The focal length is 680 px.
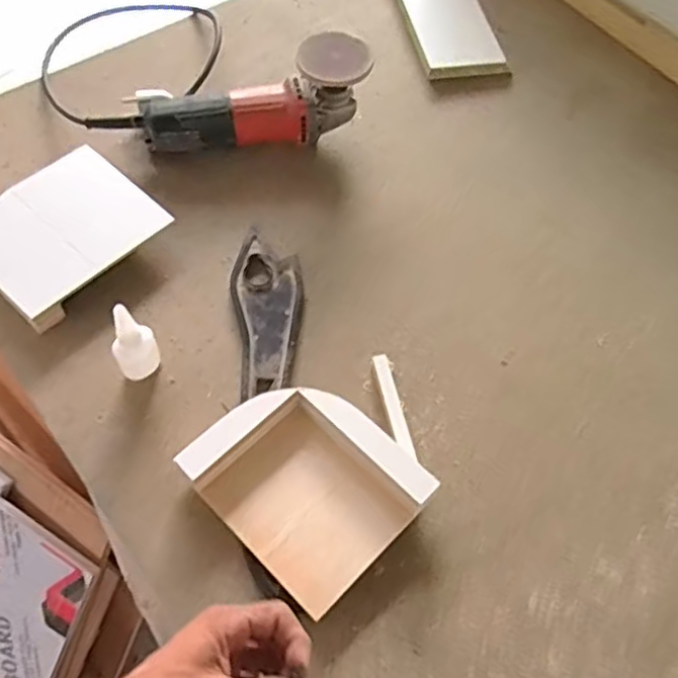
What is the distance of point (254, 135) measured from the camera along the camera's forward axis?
77.1 cm

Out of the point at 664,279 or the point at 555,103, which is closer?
the point at 664,279

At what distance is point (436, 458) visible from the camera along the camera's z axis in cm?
64.2

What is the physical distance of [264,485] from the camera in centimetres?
59.4

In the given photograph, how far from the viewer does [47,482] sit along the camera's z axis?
99.5 cm

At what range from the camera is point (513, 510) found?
0.621 metres

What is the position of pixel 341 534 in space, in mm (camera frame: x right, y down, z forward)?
(2, 166, 579)

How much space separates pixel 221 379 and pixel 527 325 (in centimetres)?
32.1

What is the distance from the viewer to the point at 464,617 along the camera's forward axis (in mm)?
573

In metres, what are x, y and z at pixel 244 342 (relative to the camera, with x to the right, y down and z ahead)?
(-0.094, 0.004, 0.679)

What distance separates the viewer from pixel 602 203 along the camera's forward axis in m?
0.782

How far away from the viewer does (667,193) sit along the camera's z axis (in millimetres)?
787

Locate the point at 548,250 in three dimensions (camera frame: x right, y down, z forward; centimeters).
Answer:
(23.3, -9.8, 75.4)

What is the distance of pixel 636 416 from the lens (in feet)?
2.215

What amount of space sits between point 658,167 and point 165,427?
2.078 feet

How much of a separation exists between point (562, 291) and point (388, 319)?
194 millimetres

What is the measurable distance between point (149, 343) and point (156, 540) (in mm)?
176

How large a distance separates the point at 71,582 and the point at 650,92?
1021 millimetres

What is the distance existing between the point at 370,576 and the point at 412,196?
417mm

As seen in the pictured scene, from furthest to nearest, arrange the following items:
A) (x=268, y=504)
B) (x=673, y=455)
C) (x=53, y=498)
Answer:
(x=53, y=498) → (x=673, y=455) → (x=268, y=504)

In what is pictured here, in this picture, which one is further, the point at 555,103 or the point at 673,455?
the point at 555,103

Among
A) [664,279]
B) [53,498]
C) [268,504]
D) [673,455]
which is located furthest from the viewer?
[53,498]

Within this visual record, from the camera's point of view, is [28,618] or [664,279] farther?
[28,618]
